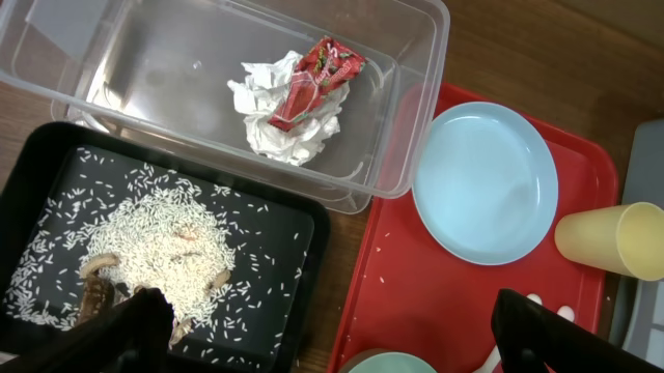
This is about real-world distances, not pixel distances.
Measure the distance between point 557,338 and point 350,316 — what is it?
29.5 centimetres

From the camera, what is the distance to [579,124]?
0.44 m

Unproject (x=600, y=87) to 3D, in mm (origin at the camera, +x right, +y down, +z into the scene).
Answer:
(364, -137, 454)

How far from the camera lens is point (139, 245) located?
1.026ft

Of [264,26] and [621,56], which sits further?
[621,56]

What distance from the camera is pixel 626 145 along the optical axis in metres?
0.45

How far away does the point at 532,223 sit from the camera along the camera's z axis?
15.34 inches

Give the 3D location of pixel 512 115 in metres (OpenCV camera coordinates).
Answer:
(0.210, -0.085, 0.394)

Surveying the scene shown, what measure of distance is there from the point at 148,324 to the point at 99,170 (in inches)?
11.53

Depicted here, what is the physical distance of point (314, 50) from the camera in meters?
0.35

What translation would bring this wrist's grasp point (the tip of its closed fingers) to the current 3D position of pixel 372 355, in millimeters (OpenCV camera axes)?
(37, 120, 211)

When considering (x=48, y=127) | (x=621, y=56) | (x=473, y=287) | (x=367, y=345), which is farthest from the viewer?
(x=621, y=56)

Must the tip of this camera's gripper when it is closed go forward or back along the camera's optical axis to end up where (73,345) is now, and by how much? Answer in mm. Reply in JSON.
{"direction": "back", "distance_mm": 33}

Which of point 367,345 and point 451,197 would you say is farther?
point 451,197

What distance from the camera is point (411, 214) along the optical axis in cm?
37.2

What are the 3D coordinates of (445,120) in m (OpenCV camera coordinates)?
(0.130, -0.078, 0.390)

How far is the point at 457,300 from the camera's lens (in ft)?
1.22

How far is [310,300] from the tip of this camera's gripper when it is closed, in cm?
23.4

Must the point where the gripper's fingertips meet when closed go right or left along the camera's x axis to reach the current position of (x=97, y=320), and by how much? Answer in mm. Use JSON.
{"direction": "left", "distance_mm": 50}

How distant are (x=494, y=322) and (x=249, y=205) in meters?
0.28

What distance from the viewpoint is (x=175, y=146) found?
0.33 metres

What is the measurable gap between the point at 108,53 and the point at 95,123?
0.241 ft

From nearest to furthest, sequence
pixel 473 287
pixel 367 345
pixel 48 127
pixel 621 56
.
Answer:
pixel 48 127 → pixel 367 345 → pixel 473 287 → pixel 621 56

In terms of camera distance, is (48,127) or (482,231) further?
(482,231)

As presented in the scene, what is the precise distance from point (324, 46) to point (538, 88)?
0.946 feet

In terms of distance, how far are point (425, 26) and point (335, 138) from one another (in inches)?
5.47

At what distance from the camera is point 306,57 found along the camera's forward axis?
13.37 inches
